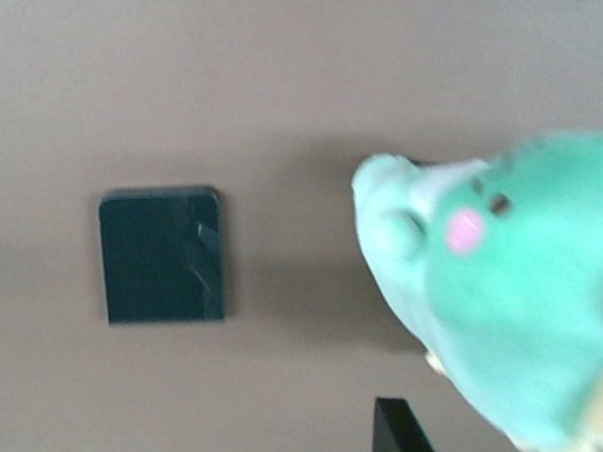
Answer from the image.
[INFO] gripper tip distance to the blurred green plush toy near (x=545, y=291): 5.3 inches
